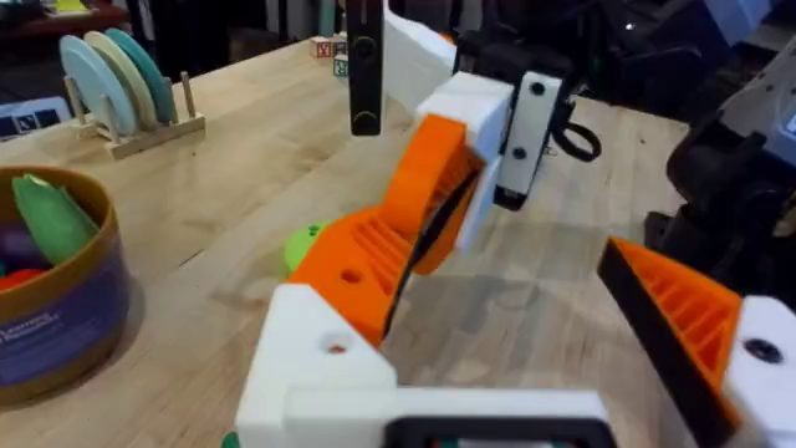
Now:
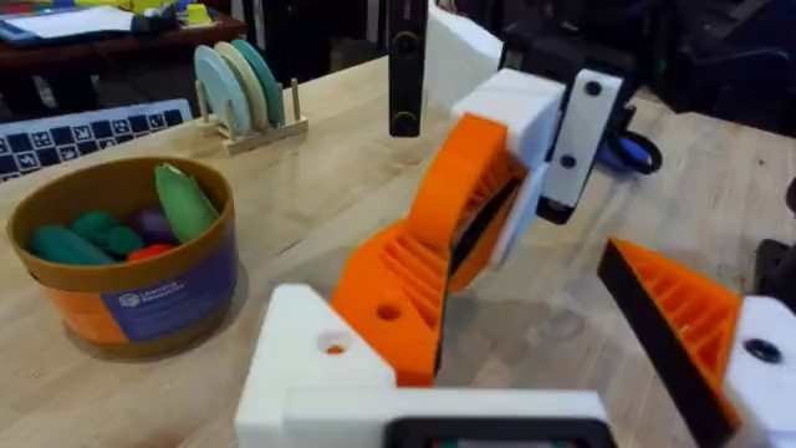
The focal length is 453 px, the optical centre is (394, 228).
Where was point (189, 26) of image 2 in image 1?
[58, 14]
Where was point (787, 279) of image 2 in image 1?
[671, 247]
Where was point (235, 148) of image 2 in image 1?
[121, 151]
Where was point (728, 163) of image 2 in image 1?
[615, 144]
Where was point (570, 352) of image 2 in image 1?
[489, 337]
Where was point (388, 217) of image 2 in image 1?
[300, 216]
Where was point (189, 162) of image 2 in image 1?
[57, 171]
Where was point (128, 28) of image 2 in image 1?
out of view
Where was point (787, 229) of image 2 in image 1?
[668, 201]
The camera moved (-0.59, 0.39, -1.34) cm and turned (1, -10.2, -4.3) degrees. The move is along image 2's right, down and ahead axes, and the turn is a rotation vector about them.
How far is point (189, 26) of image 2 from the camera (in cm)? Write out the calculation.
Match in image 1: (58, 14)
Lens distortion: small
Without the rotation = (58, 14) rotated by (-1, 10.2, 4.3) degrees = (186, 25)
Shift in x = 186 - 189 = -3 px, too small to triangulate
Depth ~ 138.8 cm
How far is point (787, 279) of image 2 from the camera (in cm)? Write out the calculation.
Match in image 1: (671, 247)
Lens distortion: small
Without the rotation = (671, 247) rotated by (-1, 10.2, 4.3) degrees = (794, 285)
Shift in x = 794 - 787 = 7 px, too small to triangulate
Depth ~ 39.9 cm
